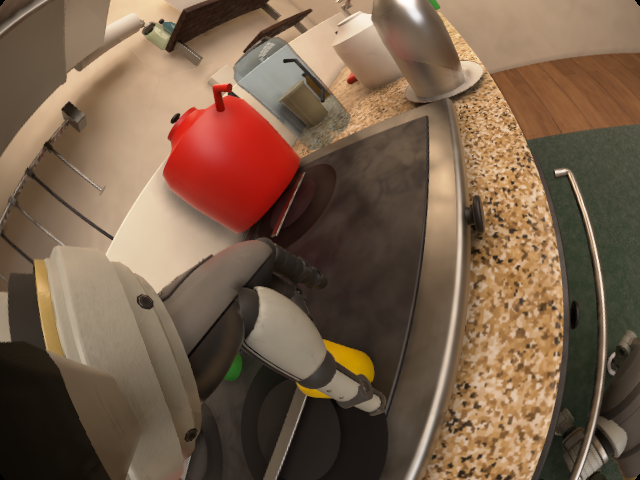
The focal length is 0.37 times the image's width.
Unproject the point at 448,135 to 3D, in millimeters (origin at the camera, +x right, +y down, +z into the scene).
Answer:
(162, -132, 252)

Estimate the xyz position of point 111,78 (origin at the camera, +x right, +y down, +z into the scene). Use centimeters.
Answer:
(-96.2, -74.6, 61.2)

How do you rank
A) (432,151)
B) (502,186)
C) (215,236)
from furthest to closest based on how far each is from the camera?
1. (215,236)
2. (432,151)
3. (502,186)

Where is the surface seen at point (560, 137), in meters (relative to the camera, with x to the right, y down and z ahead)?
(1.496, -0.638, 0.838)

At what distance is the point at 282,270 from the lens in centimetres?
13.2

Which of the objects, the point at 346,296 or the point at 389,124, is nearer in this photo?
the point at 346,296

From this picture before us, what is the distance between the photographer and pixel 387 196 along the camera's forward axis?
26.7cm

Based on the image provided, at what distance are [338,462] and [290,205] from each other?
1.187 ft

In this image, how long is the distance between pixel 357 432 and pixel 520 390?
0.131 m

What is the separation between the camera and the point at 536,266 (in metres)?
0.145

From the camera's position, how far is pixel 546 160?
2.902 feet

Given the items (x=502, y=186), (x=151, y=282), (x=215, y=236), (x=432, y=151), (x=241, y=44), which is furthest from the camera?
(x=241, y=44)

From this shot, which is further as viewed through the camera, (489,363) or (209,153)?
(209,153)

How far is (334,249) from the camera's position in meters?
0.281

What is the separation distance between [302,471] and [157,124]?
122.1 centimetres

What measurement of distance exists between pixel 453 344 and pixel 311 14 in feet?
8.947

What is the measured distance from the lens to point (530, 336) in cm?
12.4

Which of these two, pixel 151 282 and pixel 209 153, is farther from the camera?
pixel 151 282

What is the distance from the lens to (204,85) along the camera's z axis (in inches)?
38.42

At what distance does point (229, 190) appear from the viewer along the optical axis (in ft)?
1.303

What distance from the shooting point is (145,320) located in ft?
0.117

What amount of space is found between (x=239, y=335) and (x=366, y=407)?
0.258 ft

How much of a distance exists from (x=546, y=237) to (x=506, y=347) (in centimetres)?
10.5
